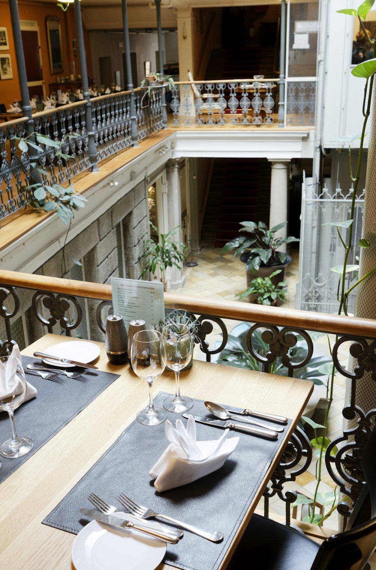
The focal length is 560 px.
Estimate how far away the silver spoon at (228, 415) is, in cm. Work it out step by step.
Edge pixels: (204, 406), (282, 430)
Physical span across the view ≈ 24.4 cm
Span in the image = √((282 - 204)² + (430 - 406)²) = 82 px
Depth = focal length × physical span / span in the image = 560 × 24.4 / 82 = 166.6 cm
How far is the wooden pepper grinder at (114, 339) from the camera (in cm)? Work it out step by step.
Edge pixels: (115, 314), (116, 365)
Physical span across the view ≈ 17.6 cm
Span in the image = √((116 - 115)² + (365 - 314)²) = 51 px
Depth = focal length × physical span / span in the image = 560 × 17.6 / 51 = 193.3 cm
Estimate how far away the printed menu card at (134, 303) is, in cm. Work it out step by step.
Edge pixels: (112, 303), (164, 303)
Physical span across the view ≈ 18.2 cm
Span in the image = 164 - 112 = 52 px
Depth = focal length × physical span / span in the image = 560 × 18.2 / 52 = 196.0 cm
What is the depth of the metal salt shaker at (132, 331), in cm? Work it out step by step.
Edge pixels: (144, 320), (128, 363)
Physical span across the view ≈ 15.2 cm
Span in the image = √((144 - 128)² + (363 - 320)²) = 46 px
Depth = focal length × physical span / span in the image = 560 × 15.2 / 46 = 185.0 cm
